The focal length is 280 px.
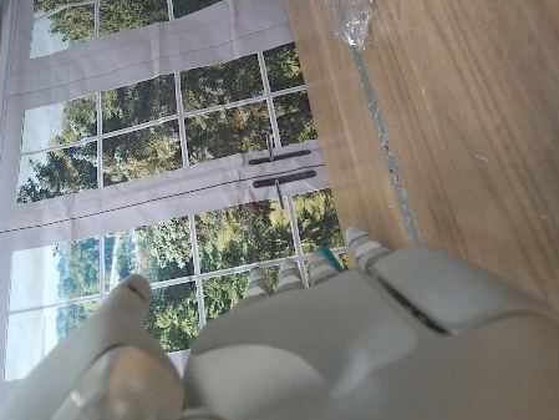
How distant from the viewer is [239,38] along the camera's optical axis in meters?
0.664

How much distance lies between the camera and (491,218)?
6.97 inches

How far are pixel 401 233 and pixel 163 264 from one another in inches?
16.57

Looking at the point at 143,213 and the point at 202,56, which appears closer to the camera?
the point at 143,213

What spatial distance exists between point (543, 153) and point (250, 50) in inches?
24.86

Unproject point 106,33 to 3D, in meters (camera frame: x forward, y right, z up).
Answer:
(0.679, -0.449, 0.420)

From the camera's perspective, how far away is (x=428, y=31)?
201 mm

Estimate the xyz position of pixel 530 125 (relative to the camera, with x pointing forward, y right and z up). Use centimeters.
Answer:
(14.5, 11.3, 3.5)

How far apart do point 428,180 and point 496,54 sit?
9.1 cm

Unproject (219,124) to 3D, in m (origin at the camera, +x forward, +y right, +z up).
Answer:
(0.599, -0.134, 0.172)

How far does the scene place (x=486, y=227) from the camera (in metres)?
0.183

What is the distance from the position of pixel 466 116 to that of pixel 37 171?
773mm

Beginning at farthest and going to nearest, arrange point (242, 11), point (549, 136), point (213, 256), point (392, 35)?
1. point (242, 11)
2. point (213, 256)
3. point (392, 35)
4. point (549, 136)

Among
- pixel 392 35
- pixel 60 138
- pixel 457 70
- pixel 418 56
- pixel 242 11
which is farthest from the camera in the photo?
pixel 242 11

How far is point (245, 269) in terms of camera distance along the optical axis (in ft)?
1.695

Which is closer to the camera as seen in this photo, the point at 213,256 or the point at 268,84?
the point at 213,256

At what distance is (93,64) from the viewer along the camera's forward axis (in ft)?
2.147

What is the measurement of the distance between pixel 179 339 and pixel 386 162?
1.416ft

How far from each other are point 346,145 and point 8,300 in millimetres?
697

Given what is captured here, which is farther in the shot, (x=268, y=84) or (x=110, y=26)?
(x=110, y=26)

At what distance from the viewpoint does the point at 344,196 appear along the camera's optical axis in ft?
1.557

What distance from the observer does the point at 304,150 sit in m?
0.581

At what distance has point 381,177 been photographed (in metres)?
0.316
